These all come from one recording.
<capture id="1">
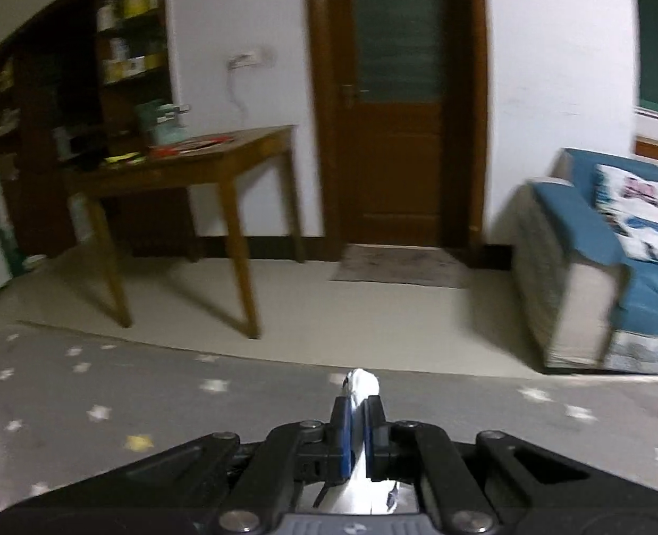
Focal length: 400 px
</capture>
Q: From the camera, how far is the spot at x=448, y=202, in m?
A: 2.19 meters
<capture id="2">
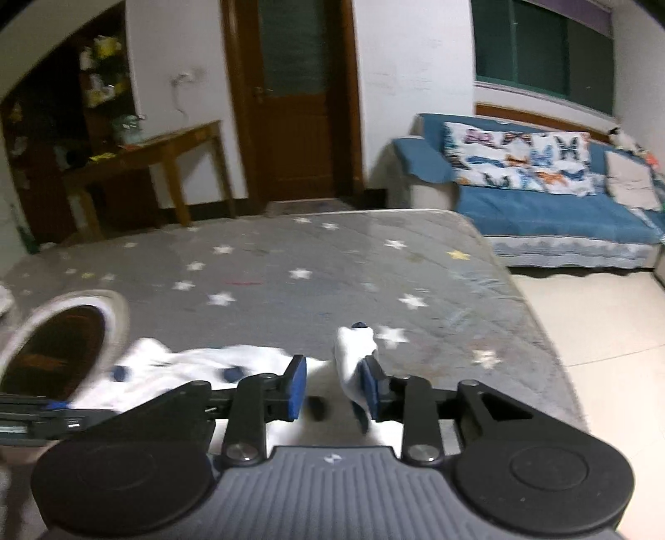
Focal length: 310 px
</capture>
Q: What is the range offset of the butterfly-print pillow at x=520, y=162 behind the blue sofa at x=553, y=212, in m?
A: 0.31 meters
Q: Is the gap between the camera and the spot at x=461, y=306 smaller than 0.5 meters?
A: yes
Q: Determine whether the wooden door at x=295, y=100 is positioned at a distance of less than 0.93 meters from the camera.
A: no
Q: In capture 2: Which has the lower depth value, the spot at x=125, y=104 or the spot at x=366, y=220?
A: the spot at x=366, y=220
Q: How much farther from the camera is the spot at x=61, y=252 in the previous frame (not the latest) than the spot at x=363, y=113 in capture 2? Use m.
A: 1.25 meters
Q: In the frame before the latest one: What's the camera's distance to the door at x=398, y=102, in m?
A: 2.03 meters
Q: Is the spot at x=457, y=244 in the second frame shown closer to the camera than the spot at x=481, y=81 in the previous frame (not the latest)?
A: yes
